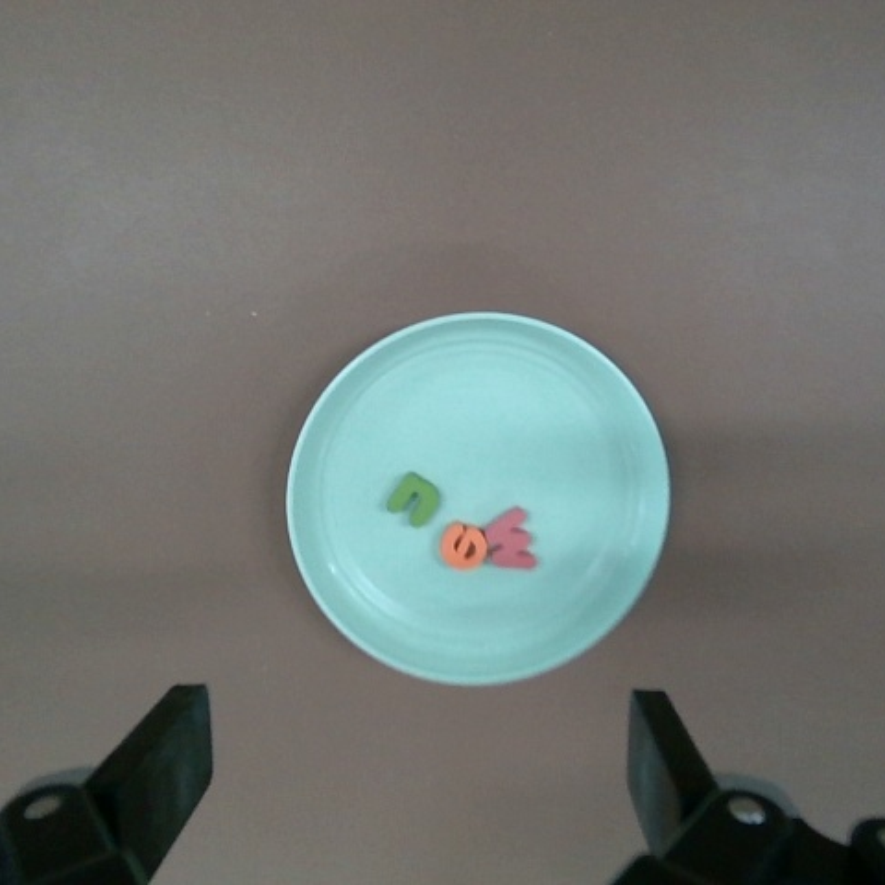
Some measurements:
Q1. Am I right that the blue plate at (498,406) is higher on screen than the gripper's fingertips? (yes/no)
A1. Yes.

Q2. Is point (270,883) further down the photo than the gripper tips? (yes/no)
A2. Yes.

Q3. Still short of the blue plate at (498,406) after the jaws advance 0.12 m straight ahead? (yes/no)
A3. Yes

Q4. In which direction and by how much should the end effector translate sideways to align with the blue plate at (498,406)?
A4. Around 27 mm right.

